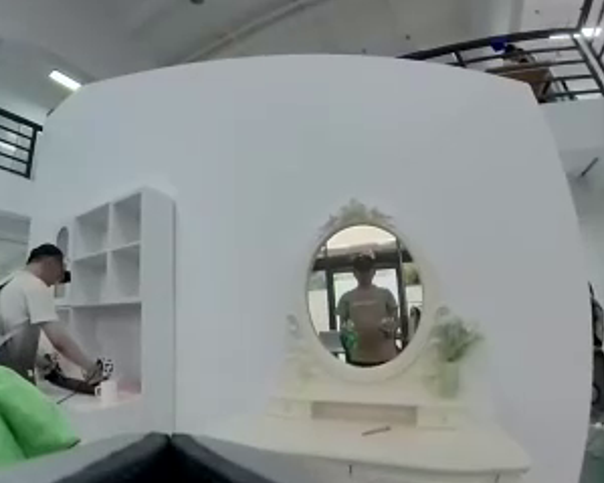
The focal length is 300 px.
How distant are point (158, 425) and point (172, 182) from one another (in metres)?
1.477

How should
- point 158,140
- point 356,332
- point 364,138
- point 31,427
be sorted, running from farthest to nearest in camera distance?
point 158,140 → point 364,138 → point 356,332 → point 31,427

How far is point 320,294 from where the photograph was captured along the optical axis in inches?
55.18

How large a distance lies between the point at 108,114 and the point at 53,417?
2856mm

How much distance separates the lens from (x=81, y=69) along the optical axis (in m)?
3.512

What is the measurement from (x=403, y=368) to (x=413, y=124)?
3.405ft

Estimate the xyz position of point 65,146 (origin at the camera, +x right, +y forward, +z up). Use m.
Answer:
(-2.244, 2.396, 1.074)

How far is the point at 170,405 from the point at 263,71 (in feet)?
6.683

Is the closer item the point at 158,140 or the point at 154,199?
the point at 154,199

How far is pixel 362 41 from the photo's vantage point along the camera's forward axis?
509.0 centimetres

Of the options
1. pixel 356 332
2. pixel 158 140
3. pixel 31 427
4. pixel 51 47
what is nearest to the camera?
pixel 31 427

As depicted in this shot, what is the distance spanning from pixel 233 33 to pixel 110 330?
533.6cm

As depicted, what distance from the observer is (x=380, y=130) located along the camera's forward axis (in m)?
1.494

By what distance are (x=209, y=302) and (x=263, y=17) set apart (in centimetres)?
524.9

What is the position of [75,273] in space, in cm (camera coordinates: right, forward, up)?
(-146.9, 162.5, -18.7)

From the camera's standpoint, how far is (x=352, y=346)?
1.315 m

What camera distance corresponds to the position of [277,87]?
5.653 feet

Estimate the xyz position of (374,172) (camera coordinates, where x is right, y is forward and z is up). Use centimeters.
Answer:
(32.8, 145.0, 30.1)

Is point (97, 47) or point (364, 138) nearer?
point (364, 138)

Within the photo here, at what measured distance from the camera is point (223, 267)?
156.9 centimetres

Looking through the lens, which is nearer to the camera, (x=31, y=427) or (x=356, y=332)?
(x=31, y=427)

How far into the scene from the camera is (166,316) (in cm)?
153.3

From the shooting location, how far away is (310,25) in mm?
5084
